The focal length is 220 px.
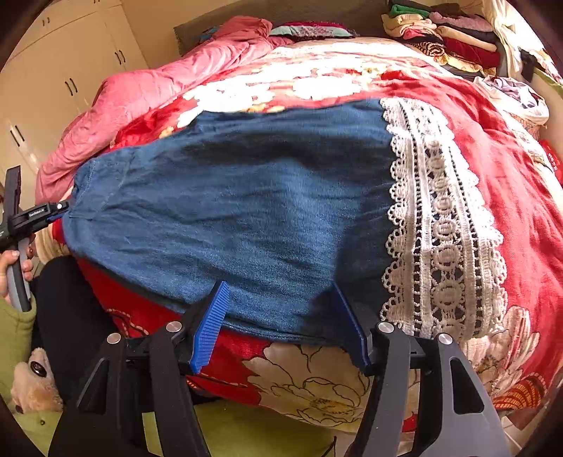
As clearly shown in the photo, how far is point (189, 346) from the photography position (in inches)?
2.63

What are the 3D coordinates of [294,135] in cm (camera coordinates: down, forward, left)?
(-7.4, 15.6, -1.1)

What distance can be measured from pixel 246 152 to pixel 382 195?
11.1 centimetres

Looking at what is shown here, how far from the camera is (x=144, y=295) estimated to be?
0.464 feet

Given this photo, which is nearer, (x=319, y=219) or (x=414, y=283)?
(x=414, y=283)

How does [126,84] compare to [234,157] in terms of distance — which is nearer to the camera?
[234,157]

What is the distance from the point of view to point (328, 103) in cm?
24.1

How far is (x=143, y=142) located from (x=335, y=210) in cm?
40.6

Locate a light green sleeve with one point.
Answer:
(14, 334)

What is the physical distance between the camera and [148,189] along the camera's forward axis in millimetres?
192

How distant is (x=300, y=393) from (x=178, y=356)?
0.303 feet

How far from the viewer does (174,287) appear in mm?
133

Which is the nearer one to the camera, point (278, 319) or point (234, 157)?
point (278, 319)

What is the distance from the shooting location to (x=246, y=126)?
177 millimetres

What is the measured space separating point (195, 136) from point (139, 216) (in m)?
0.110

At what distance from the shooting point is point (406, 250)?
0.101 metres

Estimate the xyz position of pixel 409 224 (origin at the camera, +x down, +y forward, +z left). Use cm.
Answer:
(-0.4, 10.8, -7.4)

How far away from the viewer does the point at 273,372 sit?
0.374 ft
